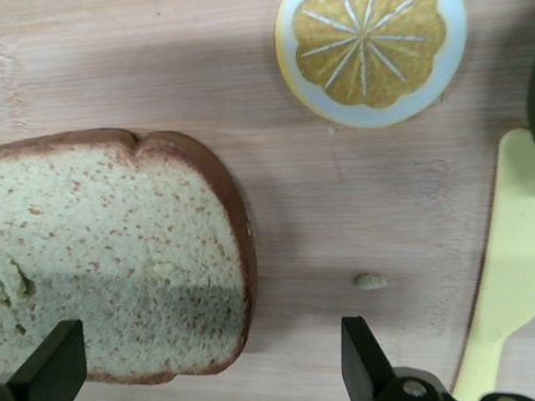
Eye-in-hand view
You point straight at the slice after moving 5 cm left and 3 cm up.
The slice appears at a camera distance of 17 cm.
